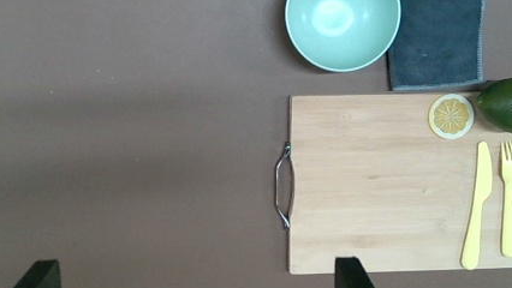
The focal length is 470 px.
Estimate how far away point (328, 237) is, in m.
0.60
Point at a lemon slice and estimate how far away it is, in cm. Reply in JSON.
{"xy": [450, 115], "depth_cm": 58.6}
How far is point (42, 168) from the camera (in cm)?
58.9
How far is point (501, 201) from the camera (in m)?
0.60
